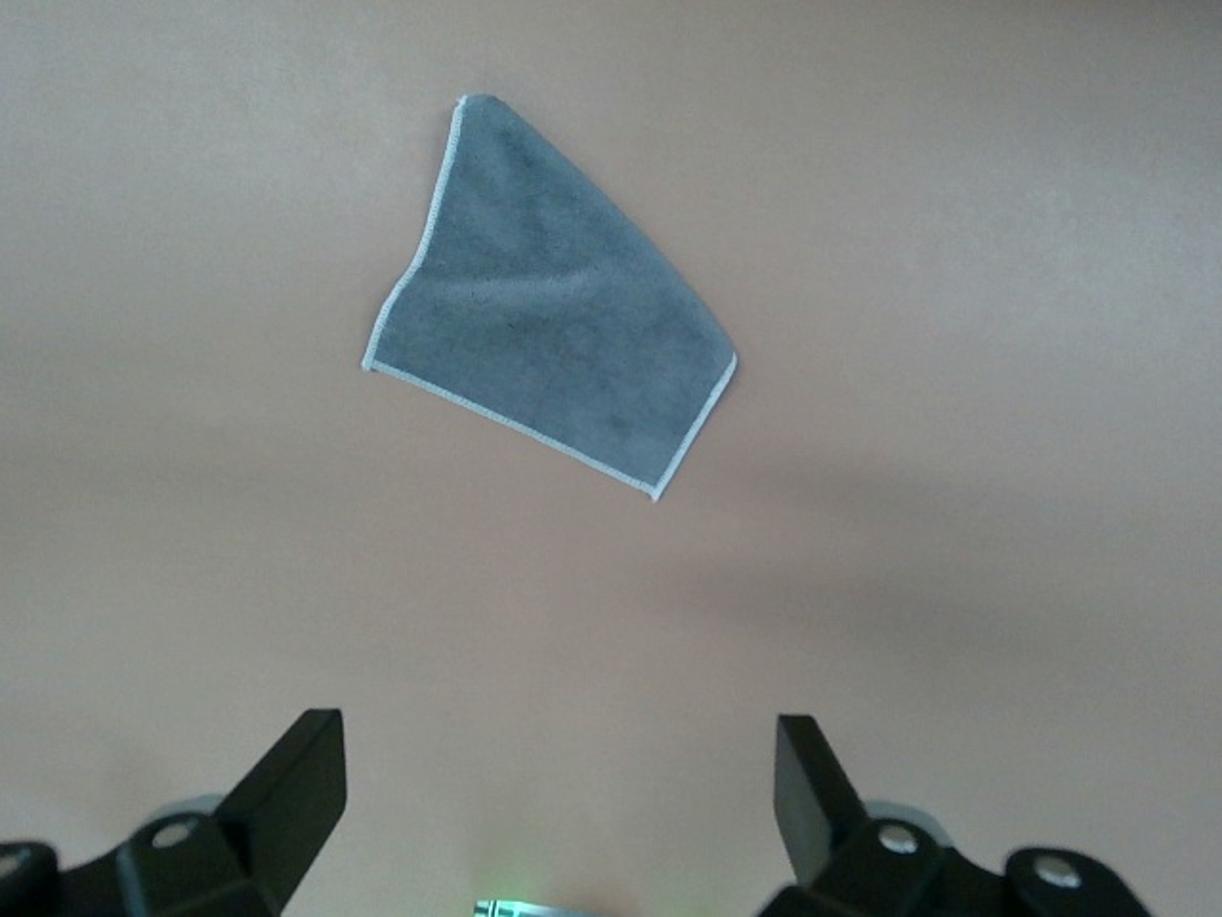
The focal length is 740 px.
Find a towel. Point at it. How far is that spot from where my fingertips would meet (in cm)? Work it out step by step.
Where the fingertips would meet: pixel (567, 730), depth ≈ 16.4 cm
Towel: pixel (545, 316), depth ≈ 53.0 cm
Ahead = object depth - fingertip depth = 53.0 - 16.4 = 36.6 cm
Right of the fingertips ≈ -4.0 cm
Down from the fingertips ≈ -16.4 cm
Total distance = √(ahead² + right² + down²) = √(36.6² + (-4.0)² + (-16.4)²) = 40.3 cm
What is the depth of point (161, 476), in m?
0.562
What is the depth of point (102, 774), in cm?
62.8
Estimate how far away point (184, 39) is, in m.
0.486
